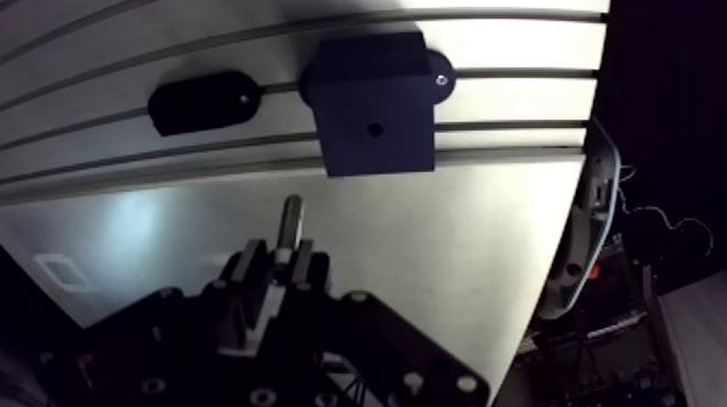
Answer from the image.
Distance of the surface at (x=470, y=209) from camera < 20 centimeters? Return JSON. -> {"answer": false}
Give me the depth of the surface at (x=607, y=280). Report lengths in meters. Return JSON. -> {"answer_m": 1.695}
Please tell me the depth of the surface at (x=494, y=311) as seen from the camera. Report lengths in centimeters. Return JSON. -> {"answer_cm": 51.8}
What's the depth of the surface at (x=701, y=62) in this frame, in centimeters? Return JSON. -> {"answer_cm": 111.1}
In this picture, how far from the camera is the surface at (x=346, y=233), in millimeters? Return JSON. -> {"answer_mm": 426}
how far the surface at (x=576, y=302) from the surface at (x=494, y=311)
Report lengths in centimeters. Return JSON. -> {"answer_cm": 149.7}
